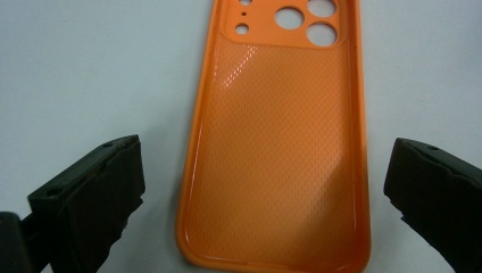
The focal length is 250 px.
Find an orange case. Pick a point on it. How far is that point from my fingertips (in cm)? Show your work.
Where the fingertips would meet: pixel (262, 153), depth ≈ 11.4 cm
Orange case: pixel (273, 216), depth ≈ 10.5 cm
Ahead = object depth − fingertip depth = 10.5 − 11.4 = -0.9 cm
Right of the fingertips ≈ 0.4 cm
Down from the fingertips ≈ 2.6 cm
Total distance = √(ahead² + right² + down²) = √((-0.9)² + 0.4² + 2.6²) = 2.8 cm
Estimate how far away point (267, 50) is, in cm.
13.1
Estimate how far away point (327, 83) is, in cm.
12.4
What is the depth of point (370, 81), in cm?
12.5
